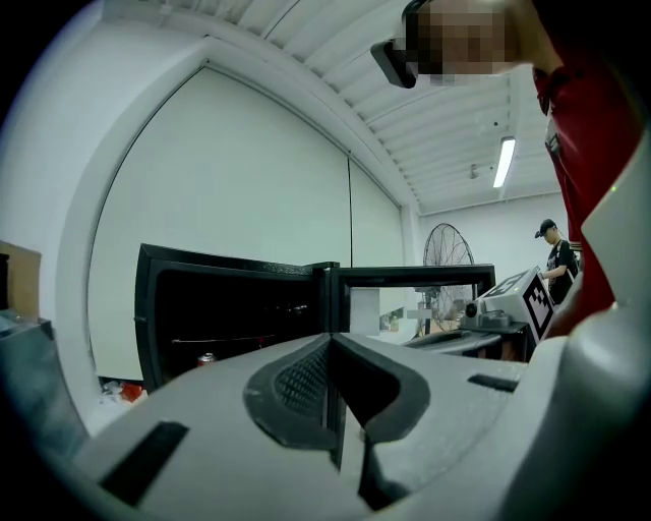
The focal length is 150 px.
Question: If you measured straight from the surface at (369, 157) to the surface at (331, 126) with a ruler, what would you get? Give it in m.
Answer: approx. 0.77 m

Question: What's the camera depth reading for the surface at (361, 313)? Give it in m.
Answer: approx. 0.34 m

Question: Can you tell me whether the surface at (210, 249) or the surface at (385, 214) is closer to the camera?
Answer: the surface at (210, 249)

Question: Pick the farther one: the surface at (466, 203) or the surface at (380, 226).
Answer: the surface at (466, 203)

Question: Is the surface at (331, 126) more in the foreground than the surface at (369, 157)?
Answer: yep

